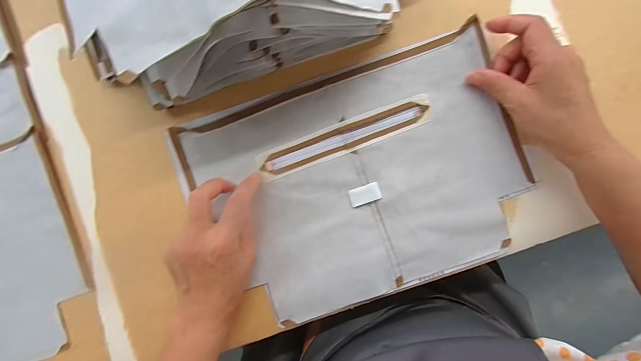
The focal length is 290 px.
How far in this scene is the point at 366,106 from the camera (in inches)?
12.33

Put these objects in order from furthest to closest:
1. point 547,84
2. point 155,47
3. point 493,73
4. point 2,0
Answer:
point 2,0, point 493,73, point 547,84, point 155,47

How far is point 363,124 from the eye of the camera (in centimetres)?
31.4

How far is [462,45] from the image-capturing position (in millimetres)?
307

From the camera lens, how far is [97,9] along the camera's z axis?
0.789ft

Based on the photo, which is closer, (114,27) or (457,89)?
(114,27)

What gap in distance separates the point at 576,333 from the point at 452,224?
1.153m

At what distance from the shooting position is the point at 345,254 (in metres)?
0.311

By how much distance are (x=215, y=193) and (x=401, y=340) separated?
0.841 feet

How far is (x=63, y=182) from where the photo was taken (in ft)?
1.064

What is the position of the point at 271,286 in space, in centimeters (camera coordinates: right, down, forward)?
(-5.3, 11.5, 31.5)

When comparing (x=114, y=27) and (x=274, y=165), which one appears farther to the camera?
(x=274, y=165)

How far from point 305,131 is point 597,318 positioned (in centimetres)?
124.5

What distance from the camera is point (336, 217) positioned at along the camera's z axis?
313mm

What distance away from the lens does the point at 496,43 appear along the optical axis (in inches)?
12.13

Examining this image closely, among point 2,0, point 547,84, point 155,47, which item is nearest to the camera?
point 155,47

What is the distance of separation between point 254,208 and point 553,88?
30.4 centimetres

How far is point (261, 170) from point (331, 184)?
0.258 feet

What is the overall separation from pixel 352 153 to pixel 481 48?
6.92 inches

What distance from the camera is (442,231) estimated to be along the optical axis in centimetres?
30.5

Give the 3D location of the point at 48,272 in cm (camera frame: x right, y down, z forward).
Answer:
(-30.5, 10.4, 32.8)

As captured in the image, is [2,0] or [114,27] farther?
[2,0]

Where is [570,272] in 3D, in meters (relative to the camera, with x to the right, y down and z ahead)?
(0.874, 0.322, 0.991)
